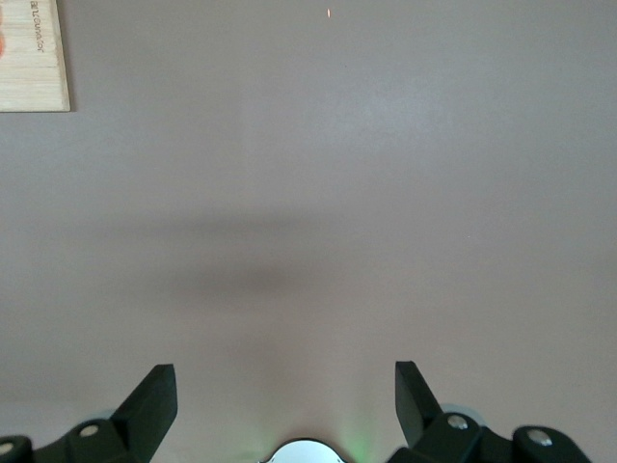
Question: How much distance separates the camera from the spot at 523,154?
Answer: Roughly 58.4 cm.

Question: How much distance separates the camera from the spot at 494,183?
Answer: Roughly 59.5 cm.

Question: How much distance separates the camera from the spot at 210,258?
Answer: Roughly 63.9 cm.

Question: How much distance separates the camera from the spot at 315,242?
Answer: Roughly 62.6 cm.

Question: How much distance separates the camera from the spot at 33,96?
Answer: Roughly 58.9 cm.

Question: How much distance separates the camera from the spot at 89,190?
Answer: Roughly 62.1 cm.

